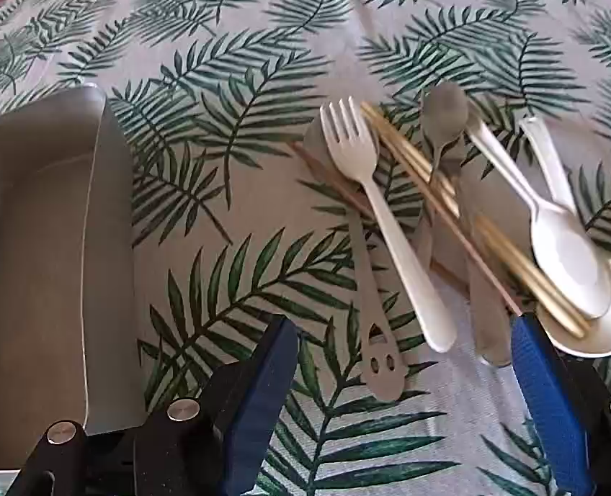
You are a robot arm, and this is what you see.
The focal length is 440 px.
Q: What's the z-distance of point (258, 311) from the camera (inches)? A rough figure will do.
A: I'd say 8 inches.
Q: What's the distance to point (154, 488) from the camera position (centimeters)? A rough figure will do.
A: Around 6 centimeters.
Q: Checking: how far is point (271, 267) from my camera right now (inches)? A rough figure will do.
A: I'd estimate 9 inches.
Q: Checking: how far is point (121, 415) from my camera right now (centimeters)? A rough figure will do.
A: Estimated at 16 centimeters.
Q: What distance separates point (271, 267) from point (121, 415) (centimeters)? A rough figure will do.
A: Around 10 centimeters.
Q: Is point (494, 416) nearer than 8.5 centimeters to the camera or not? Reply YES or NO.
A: NO.
